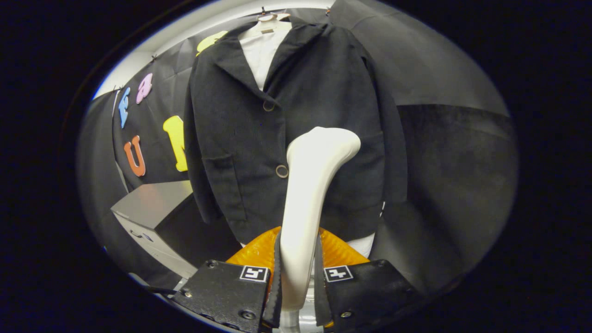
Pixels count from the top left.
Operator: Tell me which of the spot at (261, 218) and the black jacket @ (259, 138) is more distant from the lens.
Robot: The spot at (261, 218).
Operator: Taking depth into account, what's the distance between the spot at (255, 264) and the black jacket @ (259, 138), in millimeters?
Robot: Roughly 208 mm.
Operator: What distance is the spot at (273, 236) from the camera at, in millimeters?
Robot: Roughly 118 mm.
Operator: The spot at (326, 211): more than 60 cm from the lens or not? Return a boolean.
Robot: False
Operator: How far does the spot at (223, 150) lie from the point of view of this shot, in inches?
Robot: Roughly 9.7 in.
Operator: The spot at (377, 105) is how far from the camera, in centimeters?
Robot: Roughly 20.7 cm.
